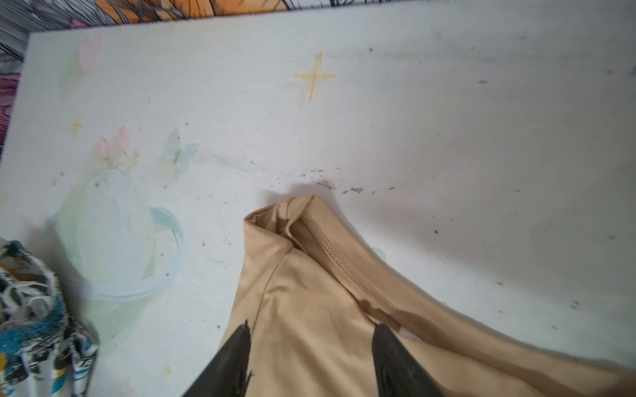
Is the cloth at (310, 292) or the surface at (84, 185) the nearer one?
cloth at (310, 292)
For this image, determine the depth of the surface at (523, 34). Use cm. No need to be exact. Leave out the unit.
13
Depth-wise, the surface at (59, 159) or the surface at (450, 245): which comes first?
surface at (450, 245)
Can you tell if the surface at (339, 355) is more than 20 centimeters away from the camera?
No
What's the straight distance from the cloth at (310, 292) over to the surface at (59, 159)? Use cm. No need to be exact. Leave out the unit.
39
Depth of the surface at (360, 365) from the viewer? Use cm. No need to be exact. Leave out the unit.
14
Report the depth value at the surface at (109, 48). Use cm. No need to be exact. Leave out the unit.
28
